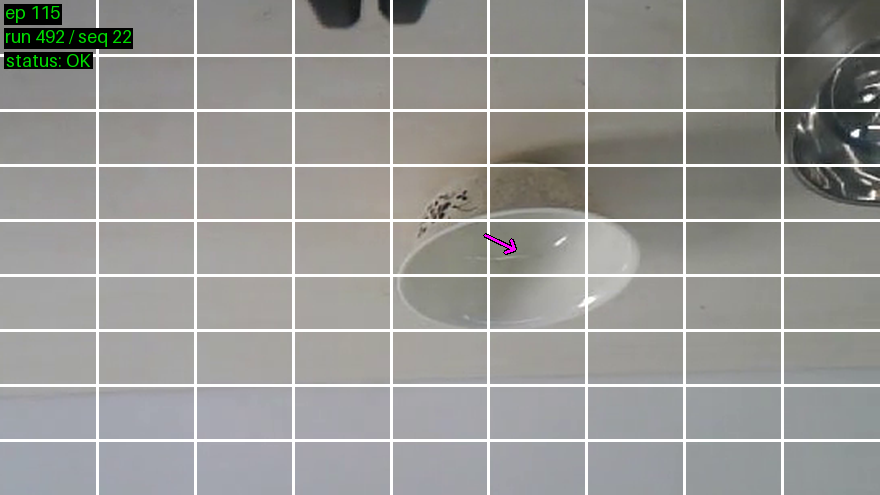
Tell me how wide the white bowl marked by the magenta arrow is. 11 cm
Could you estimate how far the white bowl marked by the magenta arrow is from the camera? 47 cm
